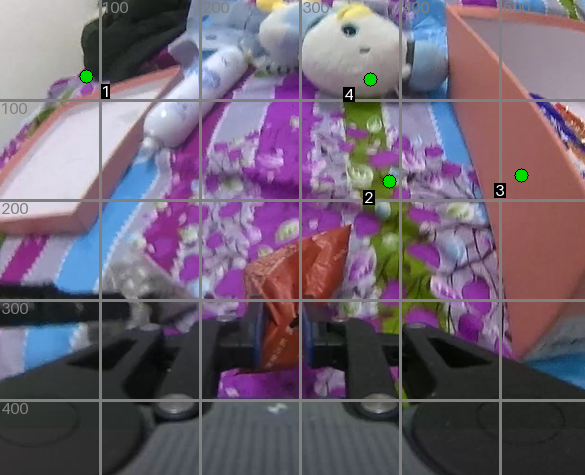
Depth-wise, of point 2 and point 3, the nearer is point 3.
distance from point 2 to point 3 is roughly 13.4 cm
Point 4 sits 35.0 cm from the camera.
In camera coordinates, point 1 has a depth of 77.8 cm.
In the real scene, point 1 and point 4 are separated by 84.5 cm, point to point.
